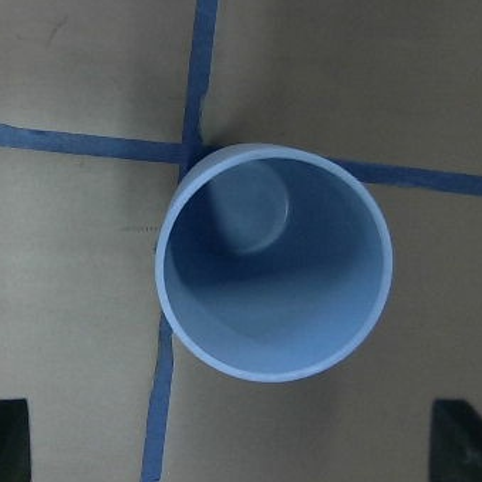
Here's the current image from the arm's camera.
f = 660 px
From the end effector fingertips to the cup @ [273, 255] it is 15.5 cm.
